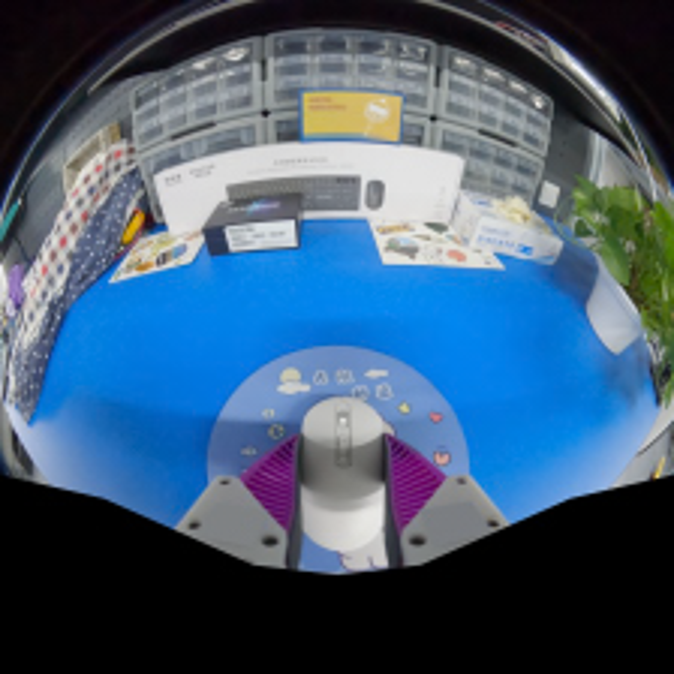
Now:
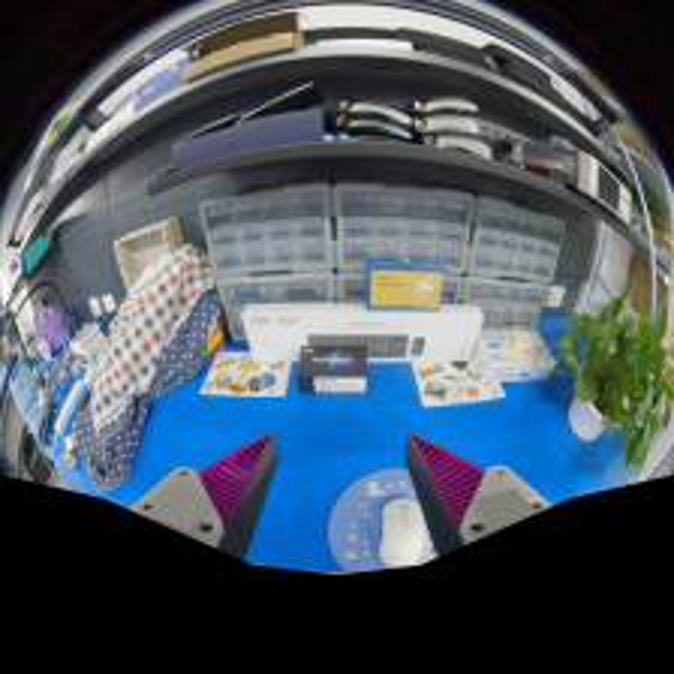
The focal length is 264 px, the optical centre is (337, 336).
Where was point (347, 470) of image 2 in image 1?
[254, 350]
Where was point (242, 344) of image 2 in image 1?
[163, 225]
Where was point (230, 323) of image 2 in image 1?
[151, 203]
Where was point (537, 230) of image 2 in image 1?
[520, 94]
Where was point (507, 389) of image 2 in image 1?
[503, 261]
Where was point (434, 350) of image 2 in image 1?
[399, 202]
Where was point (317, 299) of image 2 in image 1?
[242, 146]
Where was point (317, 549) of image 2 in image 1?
[196, 489]
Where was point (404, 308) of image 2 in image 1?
[351, 137]
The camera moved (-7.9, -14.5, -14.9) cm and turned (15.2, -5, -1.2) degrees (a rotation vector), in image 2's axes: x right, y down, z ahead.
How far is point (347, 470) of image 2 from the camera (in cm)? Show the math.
Match in image 1: (254, 350)
Lens distortion: too large to triangulate
Depth by eye: about 40.0 cm
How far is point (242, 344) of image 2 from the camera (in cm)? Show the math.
Match in image 1: (163, 225)
Lens distortion: too large to triangulate
Depth by eye: about 68.2 cm
